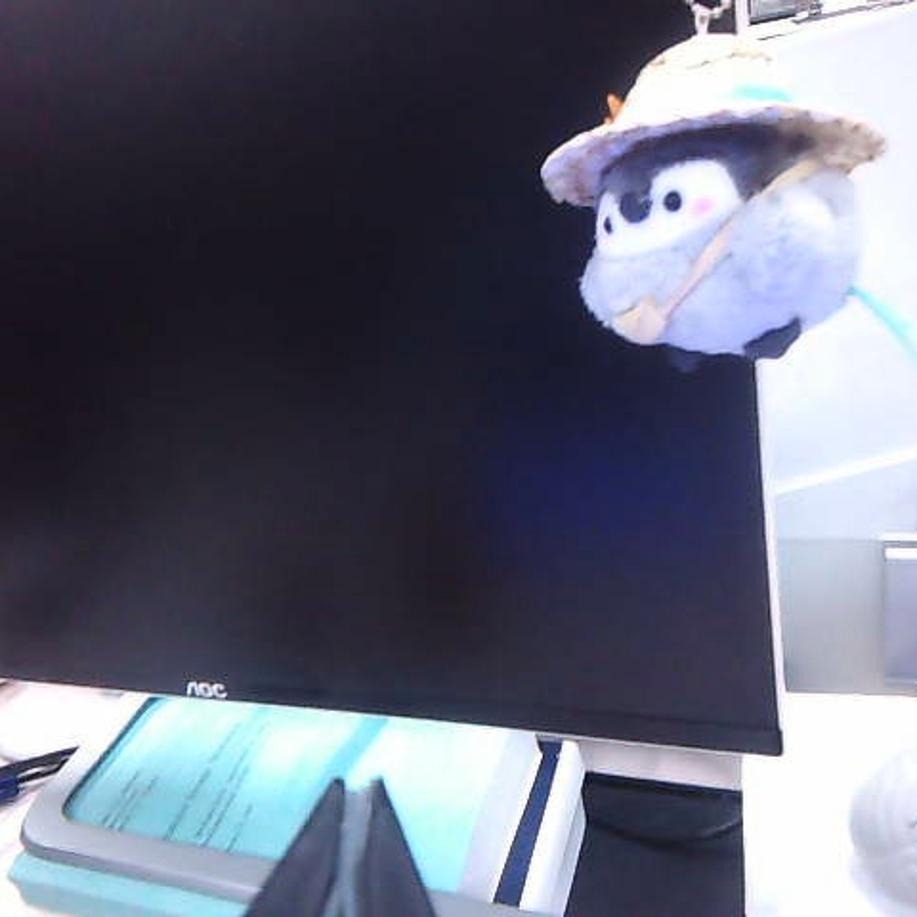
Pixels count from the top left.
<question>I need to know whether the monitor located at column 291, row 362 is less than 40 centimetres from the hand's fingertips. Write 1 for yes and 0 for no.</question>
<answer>1</answer>
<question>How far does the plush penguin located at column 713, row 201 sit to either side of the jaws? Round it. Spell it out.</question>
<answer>Six centimetres to the right</answer>
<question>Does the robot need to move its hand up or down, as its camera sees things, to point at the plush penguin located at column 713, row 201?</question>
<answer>Up</answer>
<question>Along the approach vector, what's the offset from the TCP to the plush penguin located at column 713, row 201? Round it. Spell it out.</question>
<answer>Twelve centimetres</answer>
